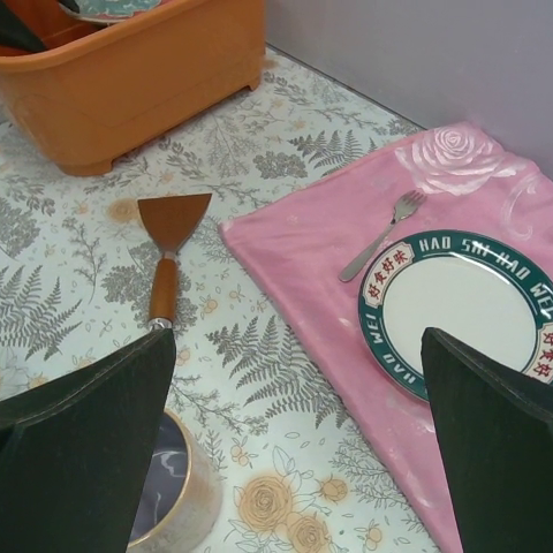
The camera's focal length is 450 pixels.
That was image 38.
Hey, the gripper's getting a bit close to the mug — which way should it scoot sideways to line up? Left.
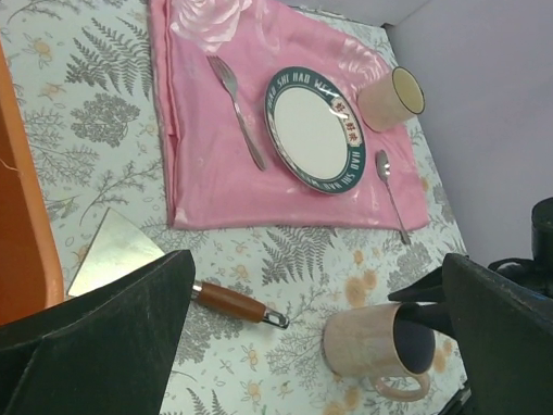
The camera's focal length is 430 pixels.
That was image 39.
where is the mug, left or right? Right.
